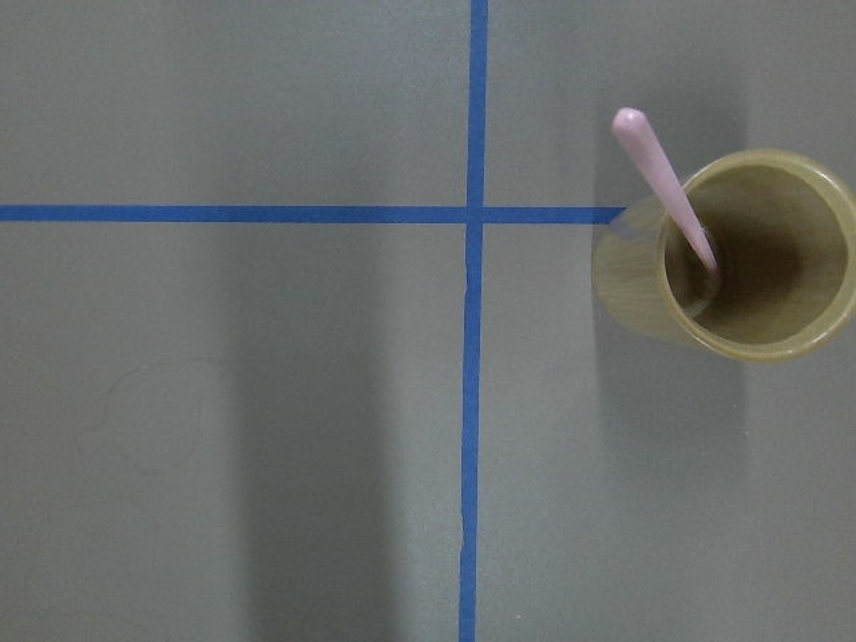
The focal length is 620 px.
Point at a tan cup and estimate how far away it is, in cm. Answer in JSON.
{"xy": [777, 214], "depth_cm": 27.5}
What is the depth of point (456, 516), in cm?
37.5
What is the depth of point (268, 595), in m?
0.385
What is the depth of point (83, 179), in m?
0.380
